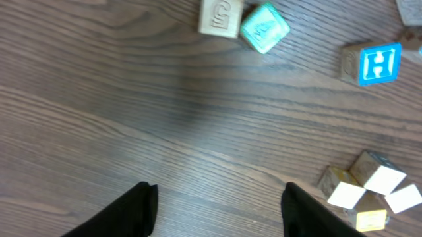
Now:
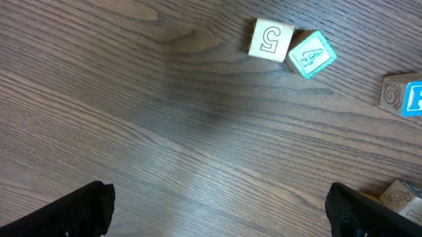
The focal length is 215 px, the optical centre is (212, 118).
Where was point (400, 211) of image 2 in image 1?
[366, 182]
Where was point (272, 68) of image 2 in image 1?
[231, 47]
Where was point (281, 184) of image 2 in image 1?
[254, 165]
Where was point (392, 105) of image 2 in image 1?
[351, 75]
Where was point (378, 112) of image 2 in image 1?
[341, 85]
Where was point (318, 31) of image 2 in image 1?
[268, 3]
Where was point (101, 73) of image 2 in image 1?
[55, 65]
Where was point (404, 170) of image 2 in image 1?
[371, 141]
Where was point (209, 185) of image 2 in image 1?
[182, 173]
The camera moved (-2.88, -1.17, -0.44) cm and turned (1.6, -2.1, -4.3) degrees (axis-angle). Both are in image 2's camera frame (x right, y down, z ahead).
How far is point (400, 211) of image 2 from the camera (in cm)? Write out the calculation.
Same point in image 1: (366, 182)
Lens distortion: small
Without the rotation = (366, 182) rotated by (-1.6, 2.1, 4.3) degrees = (374, 203)
Shift in x = 374 − 400 = -26 px
Pixels from centre = 374 − 212 = 162 px
Depth = (focal length × move right − pixels from centre × move ahead) / shift = (215 × (-2.88) − 162 × (-0.44)) / (-26) = (-619.2 − (-71.28)) / (-26) = -547.92 / (-26) = 21.1 cm
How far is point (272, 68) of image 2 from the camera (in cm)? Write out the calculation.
Same point in image 1: (231, 47)
Lens distortion: small
Without the rotation = (231, 47) rotated by (-1.6, 2.1, 4.3) degrees = (244, 55)
Shift in x = 244 − 272 = -28 px
Pixels from centre = 244 − 212 = 32 px
Depth = (focal length × move right − pixels from centre × move ahead) / shift = (215 × (-2.88) − 32 × (-0.44)) / (-28) = (-619.2 − (-14.08)) / (-28) = -605.12 / (-28) = 21.6 cm
